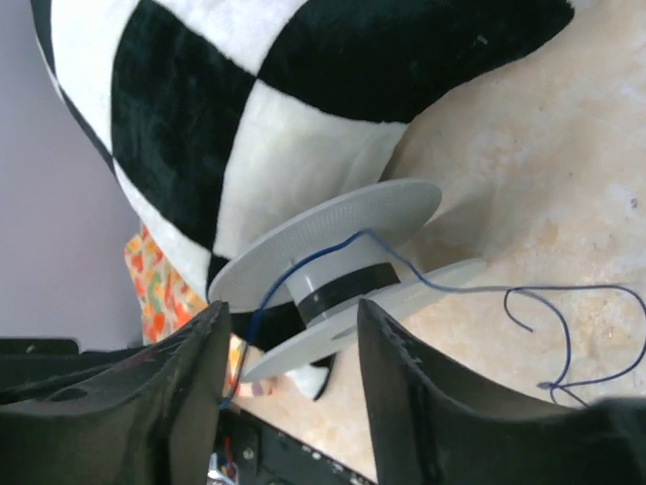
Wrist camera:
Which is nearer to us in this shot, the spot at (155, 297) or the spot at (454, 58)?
Should be the spot at (454, 58).
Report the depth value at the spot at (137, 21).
The camera is 34.5 centimetres from the spot at (137, 21).
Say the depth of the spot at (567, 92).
32.4 centimetres, roughly.
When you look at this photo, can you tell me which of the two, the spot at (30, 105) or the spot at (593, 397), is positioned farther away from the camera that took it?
That's the spot at (30, 105).
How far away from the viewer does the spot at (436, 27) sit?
Somewhere near 26.9 centimetres.
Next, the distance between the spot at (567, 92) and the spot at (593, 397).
Roughly 22.4 centimetres.
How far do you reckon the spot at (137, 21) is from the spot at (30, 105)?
roughly 47.0 centimetres
